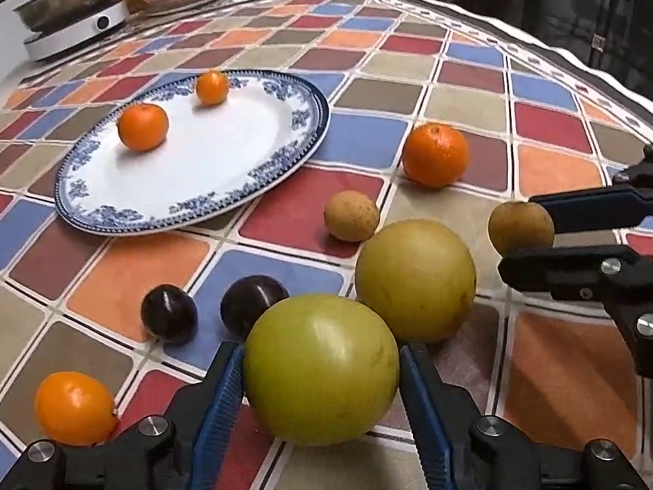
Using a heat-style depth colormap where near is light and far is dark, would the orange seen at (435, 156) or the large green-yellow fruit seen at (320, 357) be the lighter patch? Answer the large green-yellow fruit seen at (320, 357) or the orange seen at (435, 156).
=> The large green-yellow fruit.
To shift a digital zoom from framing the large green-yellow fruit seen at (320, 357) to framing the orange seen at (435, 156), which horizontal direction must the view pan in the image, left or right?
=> Right.
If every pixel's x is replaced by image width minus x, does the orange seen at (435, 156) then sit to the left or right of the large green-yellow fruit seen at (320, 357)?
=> Left.
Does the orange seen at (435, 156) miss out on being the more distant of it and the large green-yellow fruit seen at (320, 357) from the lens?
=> No.
